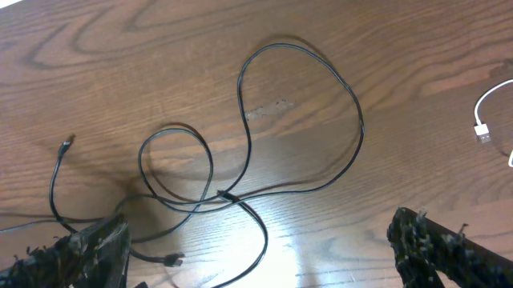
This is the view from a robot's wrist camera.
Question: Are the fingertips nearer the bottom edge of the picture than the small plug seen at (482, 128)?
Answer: Yes.

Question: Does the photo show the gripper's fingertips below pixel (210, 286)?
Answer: No.

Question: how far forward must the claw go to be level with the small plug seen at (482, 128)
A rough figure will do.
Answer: Along the tool axis, the small plug seen at (482, 128) sits beyond the tool tip by 29 cm.

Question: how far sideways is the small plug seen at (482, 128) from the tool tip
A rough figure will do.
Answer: To line the gripper up with the small plug seen at (482, 128), it needs to move 34 cm to the right.

